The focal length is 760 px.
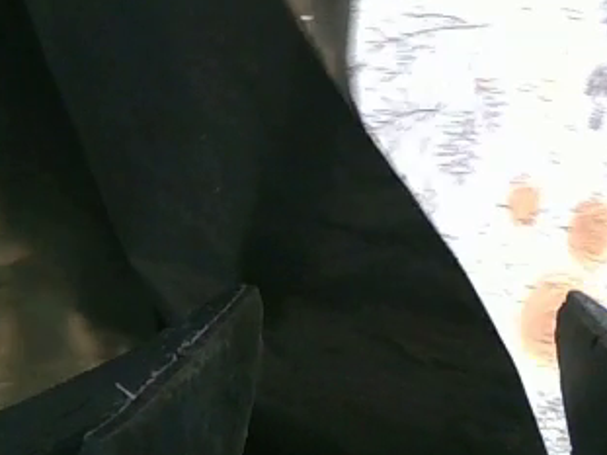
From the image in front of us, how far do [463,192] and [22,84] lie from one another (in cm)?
16.0

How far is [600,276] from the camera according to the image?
1.038 ft

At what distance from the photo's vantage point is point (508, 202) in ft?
0.992

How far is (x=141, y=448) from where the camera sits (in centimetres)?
9.1

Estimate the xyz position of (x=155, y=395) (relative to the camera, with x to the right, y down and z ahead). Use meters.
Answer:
(-0.018, 0.020, 0.096)

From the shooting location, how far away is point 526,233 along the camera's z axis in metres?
0.305

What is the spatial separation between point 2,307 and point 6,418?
0.173 metres

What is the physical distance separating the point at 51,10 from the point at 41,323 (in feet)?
0.318

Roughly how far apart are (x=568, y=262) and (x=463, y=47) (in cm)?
10.1

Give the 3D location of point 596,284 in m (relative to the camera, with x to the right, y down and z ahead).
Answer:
(0.127, 0.025, 0.316)

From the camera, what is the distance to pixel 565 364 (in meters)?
0.138

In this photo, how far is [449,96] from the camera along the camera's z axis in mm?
293

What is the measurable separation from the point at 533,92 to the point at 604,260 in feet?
0.262

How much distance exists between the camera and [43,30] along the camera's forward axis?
238 mm

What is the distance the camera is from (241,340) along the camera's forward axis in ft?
0.455

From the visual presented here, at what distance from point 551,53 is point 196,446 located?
0.814 ft

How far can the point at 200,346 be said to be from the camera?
0.115 metres

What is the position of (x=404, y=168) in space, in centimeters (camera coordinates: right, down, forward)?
(3.9, -2.2, 28.9)
